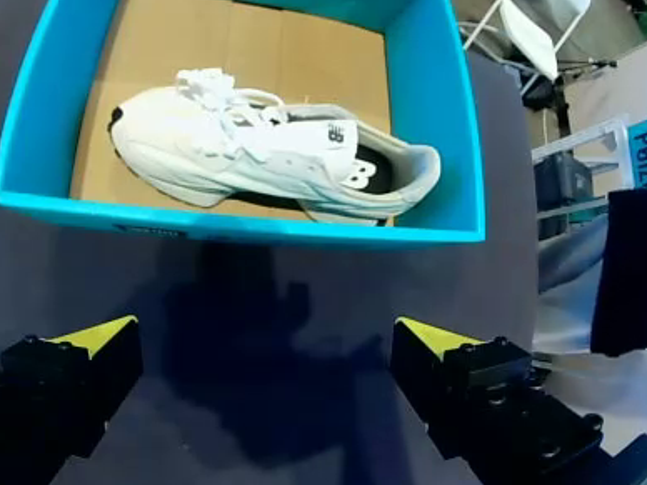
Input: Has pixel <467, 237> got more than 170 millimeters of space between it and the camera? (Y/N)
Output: Y
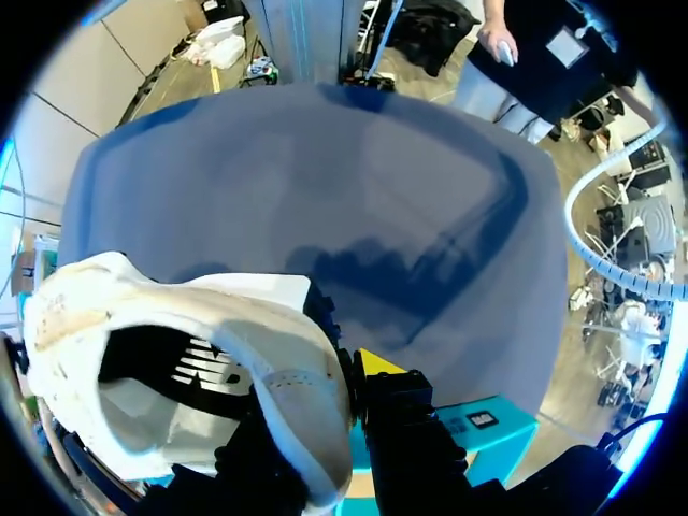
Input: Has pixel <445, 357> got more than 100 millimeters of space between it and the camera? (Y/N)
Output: Y
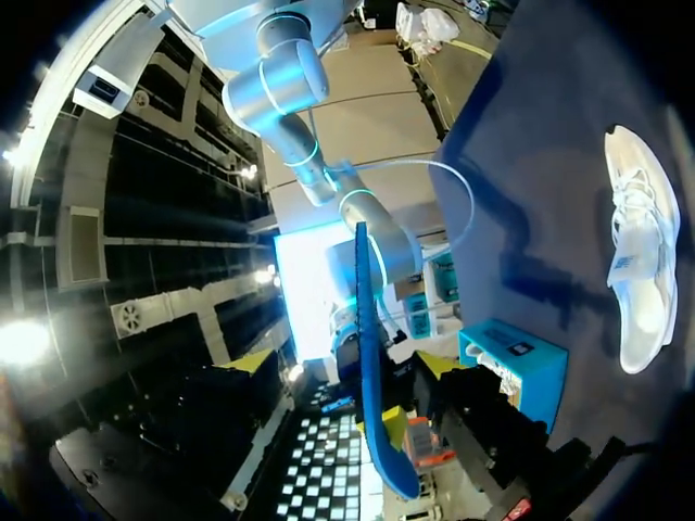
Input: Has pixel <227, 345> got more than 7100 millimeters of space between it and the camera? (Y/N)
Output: N
